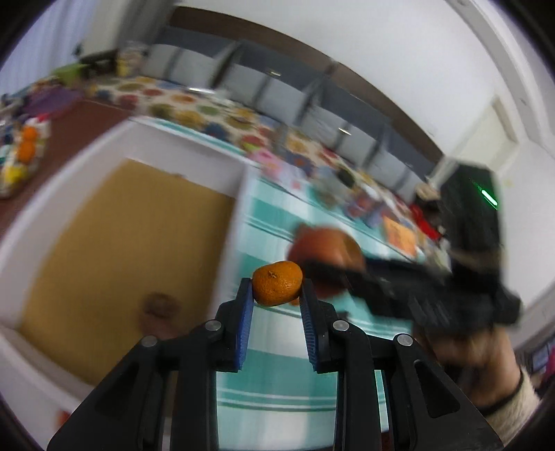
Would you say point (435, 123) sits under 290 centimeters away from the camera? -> Yes
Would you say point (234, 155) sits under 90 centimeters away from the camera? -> Yes
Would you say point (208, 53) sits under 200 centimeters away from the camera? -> Yes
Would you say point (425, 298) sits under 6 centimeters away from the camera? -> No
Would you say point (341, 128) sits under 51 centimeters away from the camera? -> No
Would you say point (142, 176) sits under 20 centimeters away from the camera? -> No
